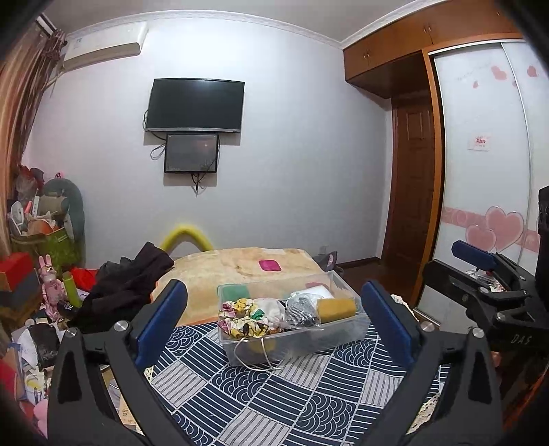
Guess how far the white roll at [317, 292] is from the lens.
I'd say 414 millimetres.
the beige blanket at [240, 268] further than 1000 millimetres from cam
no
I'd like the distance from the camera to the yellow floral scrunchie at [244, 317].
I'd estimate 289 millimetres.
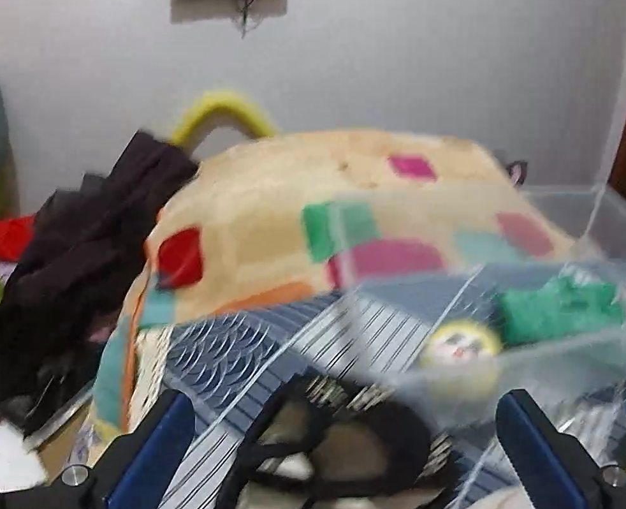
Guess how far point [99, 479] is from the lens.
I'd say 64 millimetres.
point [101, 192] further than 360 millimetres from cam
yes
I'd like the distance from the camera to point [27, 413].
I'd estimate 439 millimetres.
